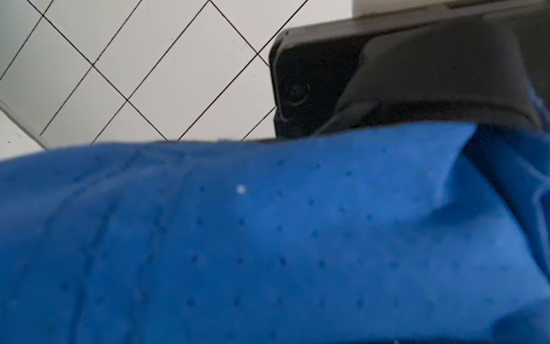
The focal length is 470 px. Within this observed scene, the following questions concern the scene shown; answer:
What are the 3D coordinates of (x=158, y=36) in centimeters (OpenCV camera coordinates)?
(-15.0, -16.1, 59.9)

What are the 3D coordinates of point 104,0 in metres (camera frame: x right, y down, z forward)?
(-0.215, -0.200, 0.585)

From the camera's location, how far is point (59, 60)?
612 millimetres

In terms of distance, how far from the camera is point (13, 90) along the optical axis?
62.7cm

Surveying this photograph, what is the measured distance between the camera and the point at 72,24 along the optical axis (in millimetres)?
597

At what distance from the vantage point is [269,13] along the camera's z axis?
0.587 m

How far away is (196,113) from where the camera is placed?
2.078 feet

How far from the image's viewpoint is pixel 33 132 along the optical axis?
2.126 ft

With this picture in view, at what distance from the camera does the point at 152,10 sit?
1.930ft

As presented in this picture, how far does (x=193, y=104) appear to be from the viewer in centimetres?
62.9
